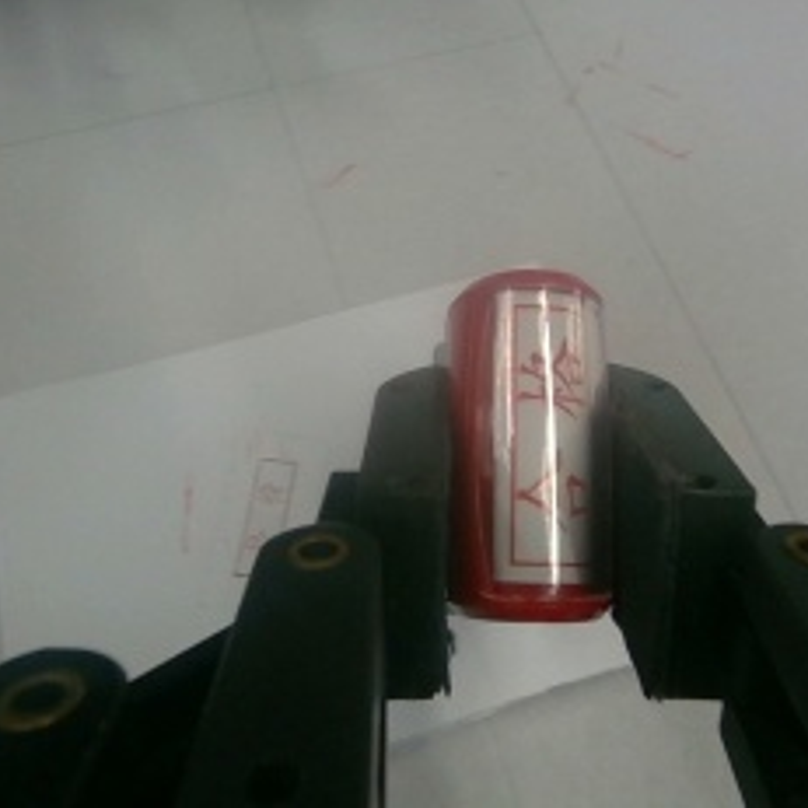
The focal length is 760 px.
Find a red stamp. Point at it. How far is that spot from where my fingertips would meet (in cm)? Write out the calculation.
Where the fingertips would meet: at (513, 431), depth ≈ 11.2 cm
Red stamp: at (529, 442), depth ≈ 9.2 cm
Forward = object depth - fingertip depth = 9.2 - 11.2 = -2.0 cm
Right of the fingertips ≈ 0.0 cm
Down from the fingertips ≈ 0.0 cm
Straight-line distance = sqrt(forward^2 + right^2 + down^2) = sqrt((-2.0)^2 + 0.0^2 + 0.0^2) = 2.0 cm
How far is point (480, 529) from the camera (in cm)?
9.0
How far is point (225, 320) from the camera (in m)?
0.21
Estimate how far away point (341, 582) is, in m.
0.07
